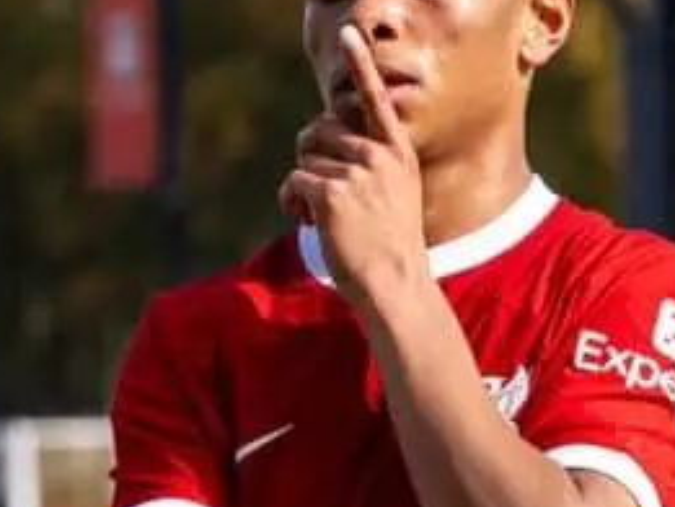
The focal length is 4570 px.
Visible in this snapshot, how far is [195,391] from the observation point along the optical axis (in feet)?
15.2

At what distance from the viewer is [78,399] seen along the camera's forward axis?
60454 millimetres

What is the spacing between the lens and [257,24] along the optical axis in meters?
51.8

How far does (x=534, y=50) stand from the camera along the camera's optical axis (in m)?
4.64

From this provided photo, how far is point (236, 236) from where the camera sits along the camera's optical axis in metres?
54.0

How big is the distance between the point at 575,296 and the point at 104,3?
30.3m

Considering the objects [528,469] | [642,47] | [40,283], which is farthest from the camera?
[40,283]

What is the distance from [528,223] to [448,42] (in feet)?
0.94

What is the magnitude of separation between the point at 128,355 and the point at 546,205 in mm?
458

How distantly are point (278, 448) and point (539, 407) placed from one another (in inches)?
10.7

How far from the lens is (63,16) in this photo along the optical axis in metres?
53.1

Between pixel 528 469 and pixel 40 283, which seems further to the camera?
pixel 40 283

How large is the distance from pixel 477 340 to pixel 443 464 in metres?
0.39

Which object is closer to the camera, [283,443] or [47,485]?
[283,443]

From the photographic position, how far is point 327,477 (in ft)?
14.9

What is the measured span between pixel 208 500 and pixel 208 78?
154ft

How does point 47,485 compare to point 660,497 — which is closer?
point 660,497

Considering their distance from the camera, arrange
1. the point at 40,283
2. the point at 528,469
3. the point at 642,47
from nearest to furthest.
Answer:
1. the point at 528,469
2. the point at 642,47
3. the point at 40,283

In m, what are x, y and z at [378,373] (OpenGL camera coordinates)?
(0.04, -0.12, -4.42)

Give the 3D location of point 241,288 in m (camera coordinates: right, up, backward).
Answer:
(-0.10, -0.04, -4.68)

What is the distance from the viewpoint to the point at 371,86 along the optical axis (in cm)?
429

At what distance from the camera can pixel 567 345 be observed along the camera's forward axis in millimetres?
4570

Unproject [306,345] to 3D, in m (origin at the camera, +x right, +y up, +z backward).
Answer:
(-0.03, -0.09, -4.60)
